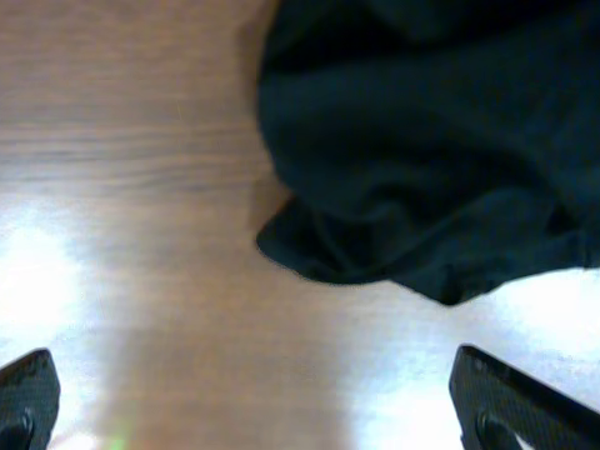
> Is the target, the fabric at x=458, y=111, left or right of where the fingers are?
Right
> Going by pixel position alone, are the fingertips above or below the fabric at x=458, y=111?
Below
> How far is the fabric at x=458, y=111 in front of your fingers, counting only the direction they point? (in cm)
11.4 centimeters
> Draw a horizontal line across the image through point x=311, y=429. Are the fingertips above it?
Yes
